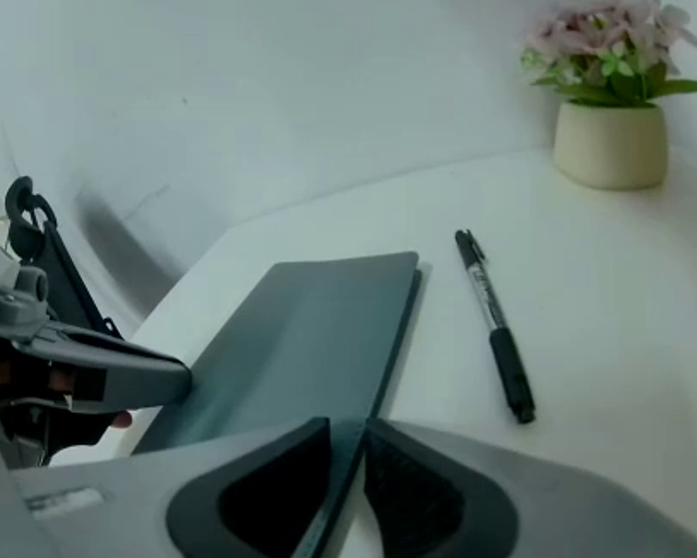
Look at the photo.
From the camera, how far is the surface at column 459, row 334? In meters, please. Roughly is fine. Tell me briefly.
From the lens, the surface at column 459, row 334 is about 0.14 m away.
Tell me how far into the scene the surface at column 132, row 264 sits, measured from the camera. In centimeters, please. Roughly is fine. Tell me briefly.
The distance between the lens and the surface at column 132, row 264 is 72 cm.
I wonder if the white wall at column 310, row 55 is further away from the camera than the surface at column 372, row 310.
yes
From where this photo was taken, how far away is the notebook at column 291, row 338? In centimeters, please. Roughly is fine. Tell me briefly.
The notebook at column 291, row 338 appears at a camera distance of 16 cm.
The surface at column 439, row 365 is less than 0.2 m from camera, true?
yes
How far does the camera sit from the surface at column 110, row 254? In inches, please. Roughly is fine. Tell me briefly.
The camera sees the surface at column 110, row 254 at a depth of 28 in.
